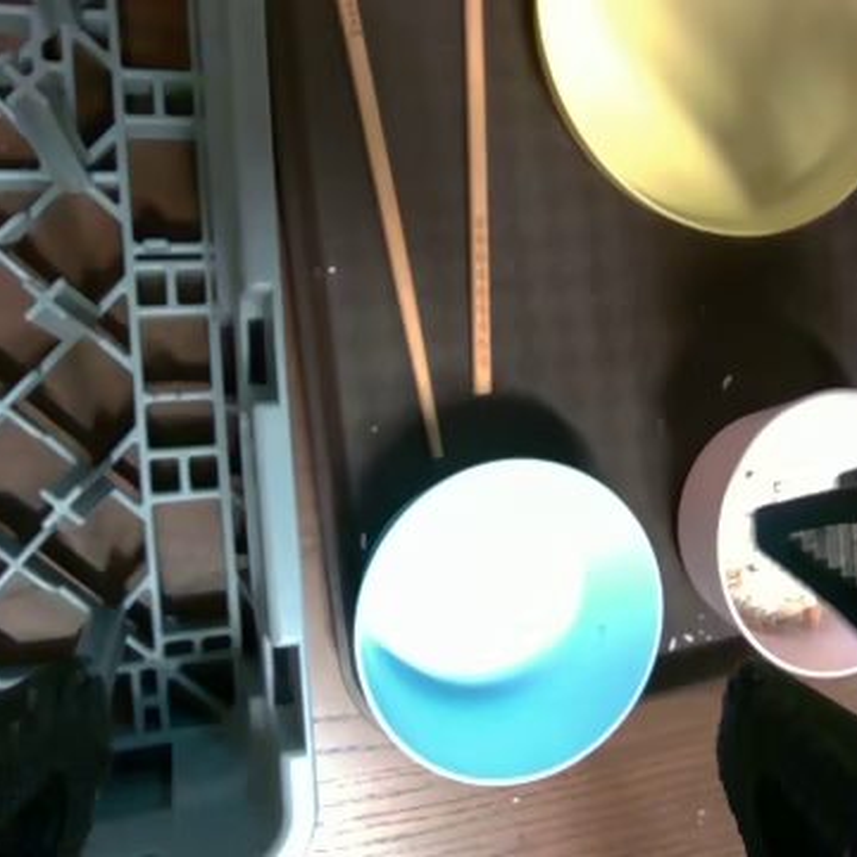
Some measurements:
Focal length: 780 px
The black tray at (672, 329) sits 287 millimeters from the gripper's fingertips.
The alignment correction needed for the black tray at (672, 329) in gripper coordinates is 119 millimeters to the right and 39 millimeters down.
